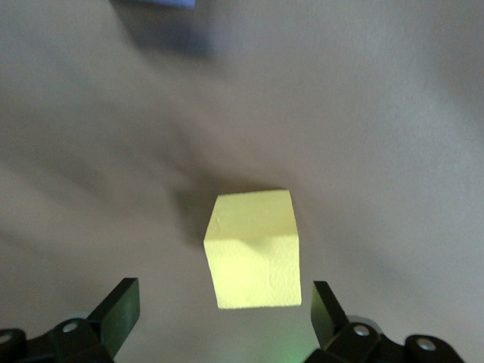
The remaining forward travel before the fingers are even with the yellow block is 0.9 cm.
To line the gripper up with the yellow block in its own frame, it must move 2.8 cm up.
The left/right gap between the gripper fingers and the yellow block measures 1.4 cm right.
